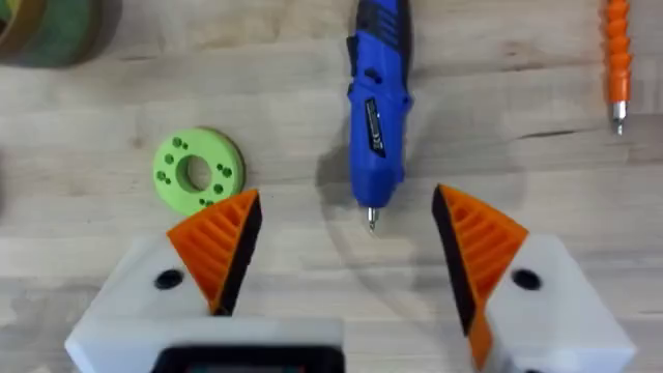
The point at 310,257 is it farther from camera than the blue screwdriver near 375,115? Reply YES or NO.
YES
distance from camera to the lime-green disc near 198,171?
391 millimetres
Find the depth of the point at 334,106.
367 millimetres
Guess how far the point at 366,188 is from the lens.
331 millimetres
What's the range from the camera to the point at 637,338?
363 millimetres
